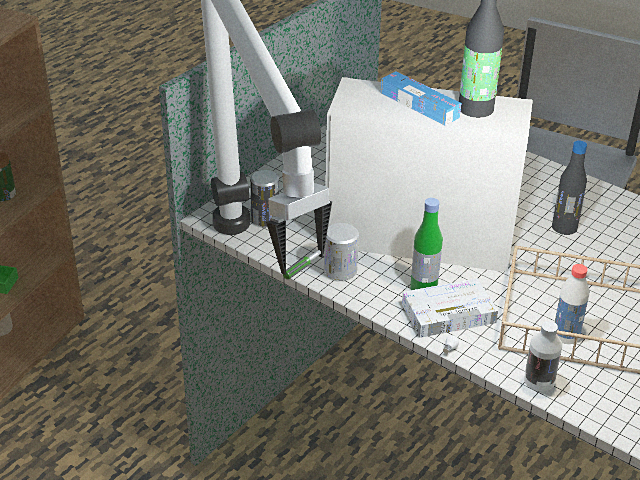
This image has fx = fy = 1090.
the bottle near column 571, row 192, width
0.06 meters
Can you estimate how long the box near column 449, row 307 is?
0.18 meters
